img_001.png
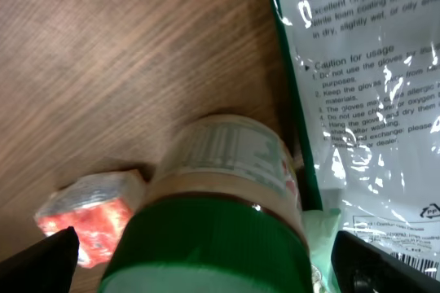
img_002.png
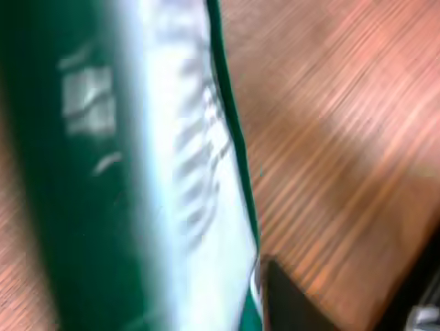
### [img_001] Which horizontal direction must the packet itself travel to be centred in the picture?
Left

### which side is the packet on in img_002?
Left

